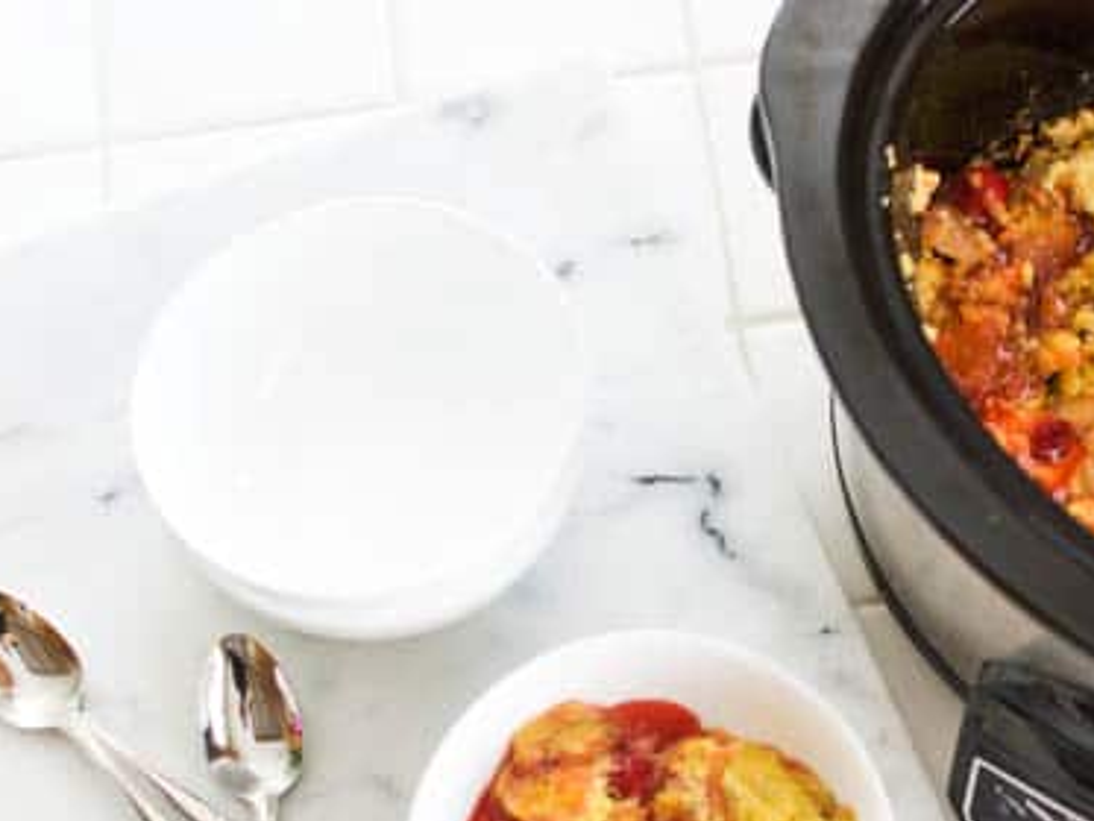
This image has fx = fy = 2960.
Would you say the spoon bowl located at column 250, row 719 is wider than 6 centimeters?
no

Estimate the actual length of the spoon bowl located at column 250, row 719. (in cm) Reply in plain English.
5 centimeters end to end.

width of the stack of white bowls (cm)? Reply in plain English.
Something like 14 centimeters.

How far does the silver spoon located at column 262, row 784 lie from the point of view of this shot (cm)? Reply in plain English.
It's about 92 centimeters away.

